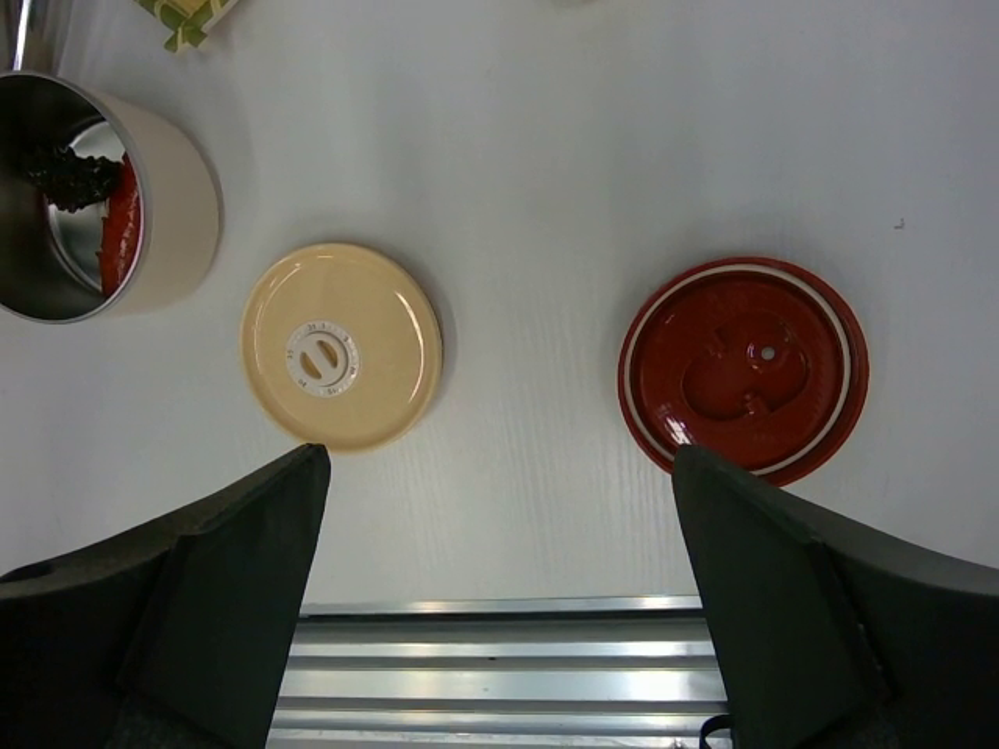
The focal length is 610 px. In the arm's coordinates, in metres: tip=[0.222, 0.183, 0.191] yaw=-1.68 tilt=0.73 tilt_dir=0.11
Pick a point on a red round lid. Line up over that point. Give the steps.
Red round lid: pixel (743, 365)
Going straight down, the gripper lands at: (567, 362)
Gap right in the image ≈ 0.088 m
Gap up in the image ≈ 0.001 m
Image right, in the arm's axes = (cos(yaw), sin(yaw)) = (cos(-1.68), sin(-1.68)) = (-0.109, -0.994)
Image up, in the arm's axes = (-sin(yaw), cos(yaw)) = (0.994, -0.109)
Move = gap right * image right + gap up * image up = 0.088 * (-0.109, -0.994) + 0.001 * (0.994, -0.109) = (-0.009, -0.088) m
Target = tip + move = (0.222, 0.183) + (-0.009, -0.088) = (0.213, 0.095) m
Length of the move = sqrt((-0.009)^2 + (-0.088)^2) = 0.088 m
Lined up before the move (within 0.02 m)? 0.088 >= 0.02, so no
